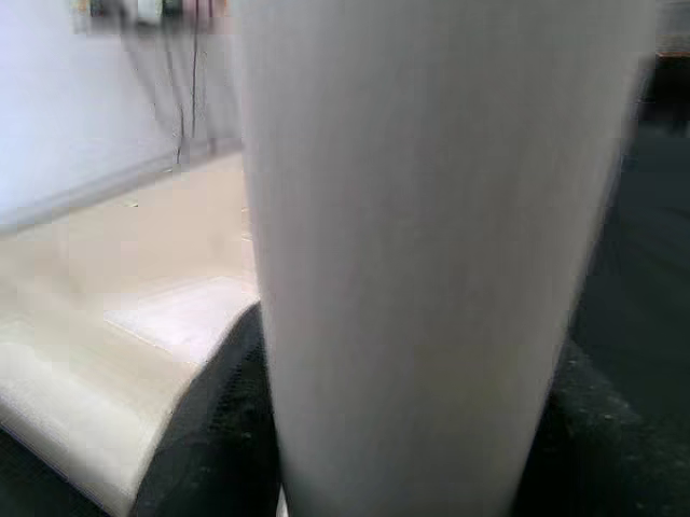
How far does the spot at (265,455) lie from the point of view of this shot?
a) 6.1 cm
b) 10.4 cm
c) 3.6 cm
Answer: a
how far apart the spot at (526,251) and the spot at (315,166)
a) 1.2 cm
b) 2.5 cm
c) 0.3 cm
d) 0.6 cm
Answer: b
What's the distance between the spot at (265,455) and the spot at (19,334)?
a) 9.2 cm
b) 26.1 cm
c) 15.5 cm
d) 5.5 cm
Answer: b
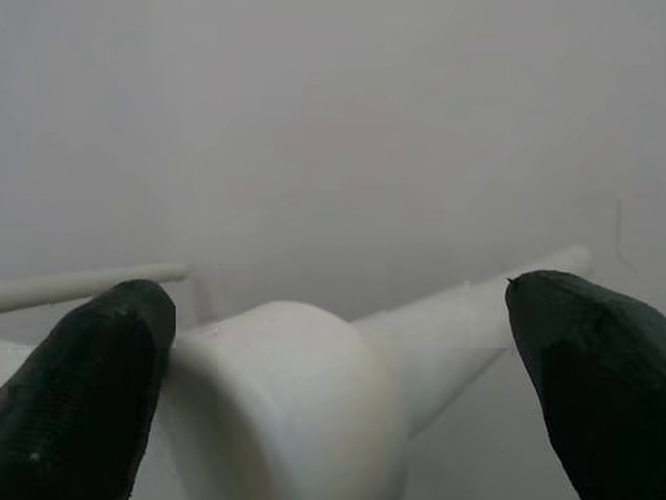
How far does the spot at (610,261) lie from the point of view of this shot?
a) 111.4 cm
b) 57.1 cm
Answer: b
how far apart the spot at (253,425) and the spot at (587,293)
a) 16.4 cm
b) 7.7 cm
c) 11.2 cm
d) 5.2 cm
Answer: d
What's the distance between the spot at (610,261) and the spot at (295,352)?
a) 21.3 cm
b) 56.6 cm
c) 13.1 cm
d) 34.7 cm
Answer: b
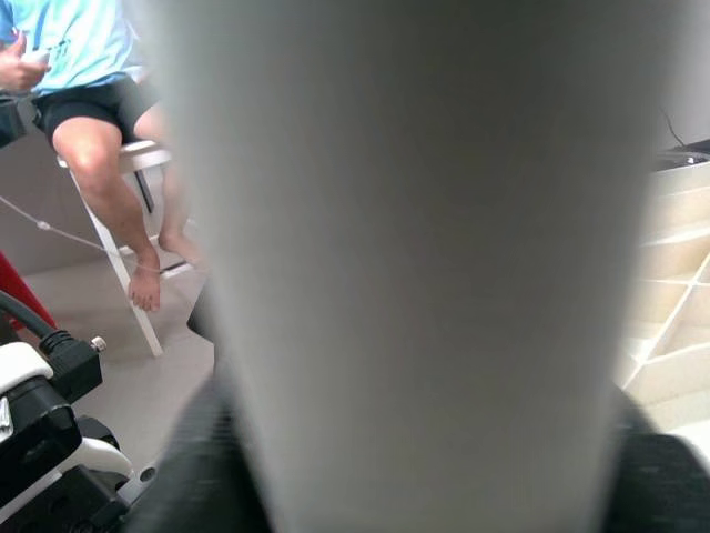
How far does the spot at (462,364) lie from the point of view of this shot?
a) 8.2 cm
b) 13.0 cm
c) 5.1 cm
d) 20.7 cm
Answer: c
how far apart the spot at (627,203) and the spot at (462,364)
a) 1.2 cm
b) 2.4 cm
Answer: b
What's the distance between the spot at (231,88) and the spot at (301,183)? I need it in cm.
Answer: 1.2 cm
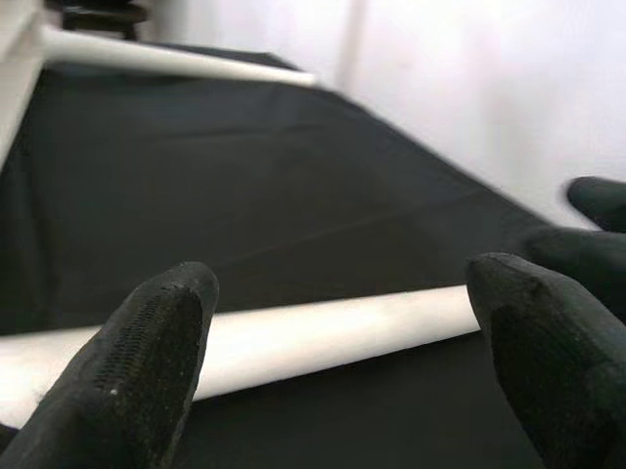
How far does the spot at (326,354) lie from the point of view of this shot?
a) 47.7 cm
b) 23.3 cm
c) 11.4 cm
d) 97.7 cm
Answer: b
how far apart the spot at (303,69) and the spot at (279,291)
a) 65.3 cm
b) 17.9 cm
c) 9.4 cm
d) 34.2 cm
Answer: a
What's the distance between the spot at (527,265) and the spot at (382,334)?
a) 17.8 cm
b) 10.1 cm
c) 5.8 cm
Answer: a
